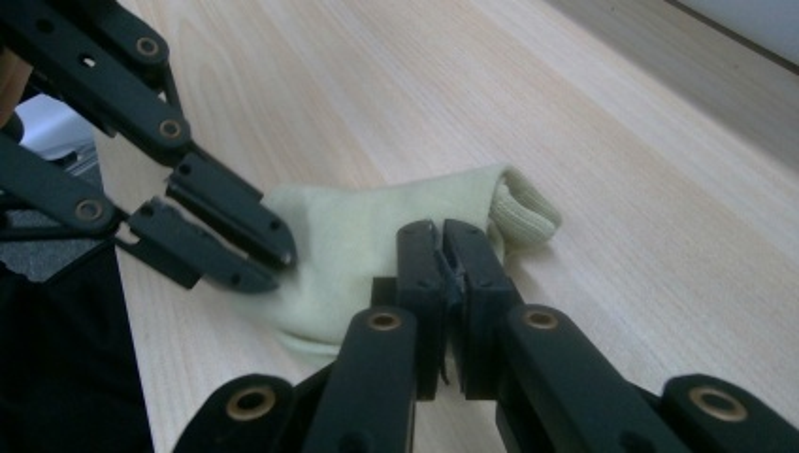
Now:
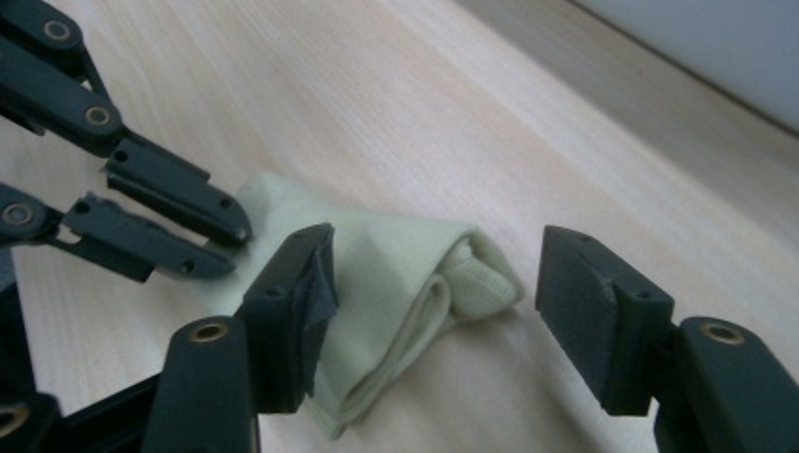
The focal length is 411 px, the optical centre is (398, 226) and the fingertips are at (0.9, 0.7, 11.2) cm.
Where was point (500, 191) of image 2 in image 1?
[586, 180]
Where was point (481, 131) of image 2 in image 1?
[565, 120]
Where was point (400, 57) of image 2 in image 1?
[481, 47]
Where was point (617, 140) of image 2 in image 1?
[709, 133]
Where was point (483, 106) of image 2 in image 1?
[567, 96]
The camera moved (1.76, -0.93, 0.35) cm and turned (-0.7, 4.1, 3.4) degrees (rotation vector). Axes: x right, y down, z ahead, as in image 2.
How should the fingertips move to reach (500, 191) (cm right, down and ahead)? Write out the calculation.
Match in image 1: (586, 180)
Lens distortion: small
With the camera's turn undone = (586, 180) rotated by (0.7, -4.1, -3.4) degrees = (549, 166)
Parallax in x = 549 − 500 = 49 px
Pixels from centre = 549 − 398 = 151 px
Depth = (focal length × move right − pixels from centre × move ahead) / parallax = (411 × 1.76 − 151 × 0.35) / 49 = (723.36 − 52.85) / 49 = 670.51 / 49 = 13.7 cm
Right of the camera = (x − centre x) × depth / focal length = (500 − 398) × 13.7 / 411 = 3.4 cm
Down from the camera = (y − centre y) × depth / focal length = (191 − 226) × 13.7 / 411 = -1.2 cm
Offset = (right, down, depth) − fingertips = (3.4, -1.2, 13.7) − (0.9, 0.7, 11.2) = (2.5, -1.9, 2.5) cm
Would the fingertips close on that exact spot? no
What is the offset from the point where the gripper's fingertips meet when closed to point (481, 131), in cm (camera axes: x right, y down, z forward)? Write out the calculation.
Match in image 1: (565, 120)
Lens distortion: small
With the camera's turn undone = (565, 120) rotated by (0.7, -4.1, -3.4) degrees = (526, 109)
Parallax in x = 526 − 481 = 45 px
Pixels from centre = 526 − 398 = 128 px
Depth = (focal length × move right − pixels from centre × move ahead) / parallax = (411 × 1.76 − 128 × 0.35) / 45 = (723.36 − 44.8) / 45 = 678.56 / 45 = 15.1 cm
Right of the camera = (x − centre x) × depth / focal length = (481 − 398) × 15.1 / 411 = 3.0 cm
Down from the camera = (y − centre y) × depth / focal length = (131 − 226) × 15.1 / 411 = -3.5 cm
Offset = (right, down, depth) − fingertips = (3.0, -3.5, 15.1) − (0.9, 0.7, 11.2) = (2.1, -4.2, 3.9) cm
Would the fingertips close on that exact spot? no
